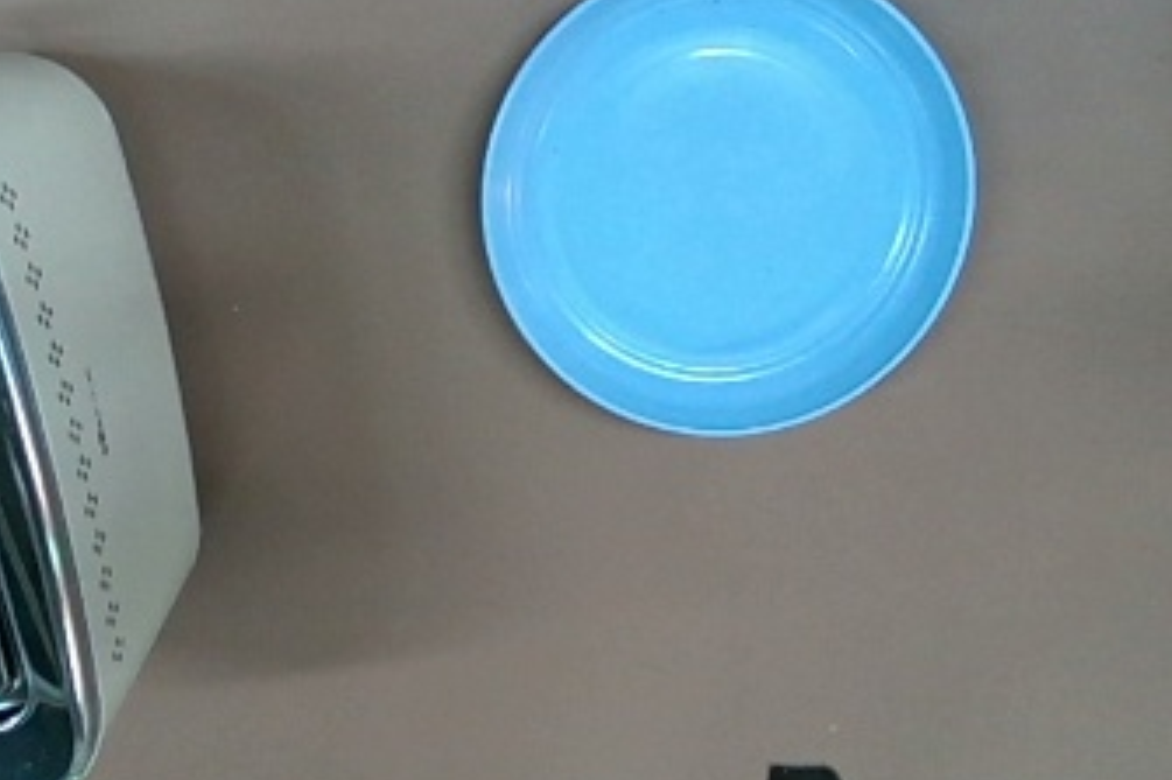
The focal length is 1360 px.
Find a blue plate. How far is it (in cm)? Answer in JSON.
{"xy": [732, 162], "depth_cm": 56.0}
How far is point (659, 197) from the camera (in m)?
0.563
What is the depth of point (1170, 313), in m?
0.578
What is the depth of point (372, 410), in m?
0.595
